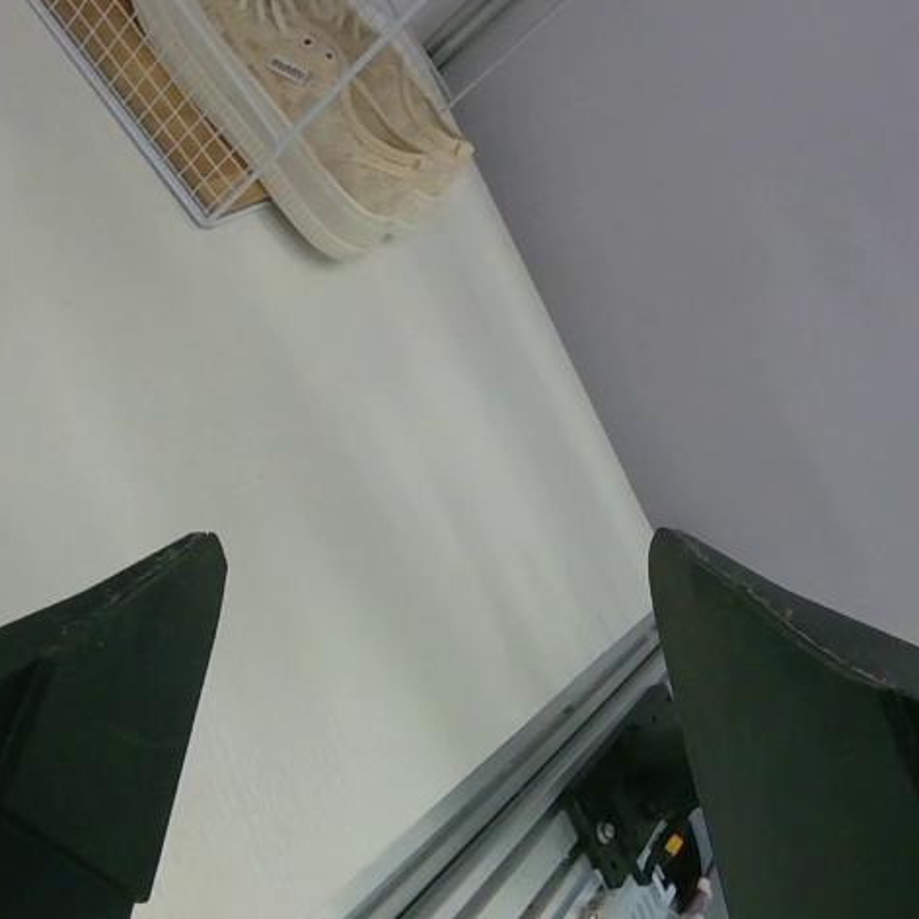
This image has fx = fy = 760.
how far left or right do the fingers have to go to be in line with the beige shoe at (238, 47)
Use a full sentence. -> The left-right offset of the beige shoe at (238, 47) with respect to the end effector is 124 millimetres to the left.
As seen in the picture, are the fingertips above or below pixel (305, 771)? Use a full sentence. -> The fingertips appear above pixel (305, 771) in the picture.
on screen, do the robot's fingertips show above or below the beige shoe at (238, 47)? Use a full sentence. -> In the photo, the robot's fingertips are below the beige shoe at (238, 47).
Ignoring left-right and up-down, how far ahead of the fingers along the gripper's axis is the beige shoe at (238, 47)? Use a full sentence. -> For the fingertips to be even with the beige shoe at (238, 47), the arm must advance 416 millimetres.
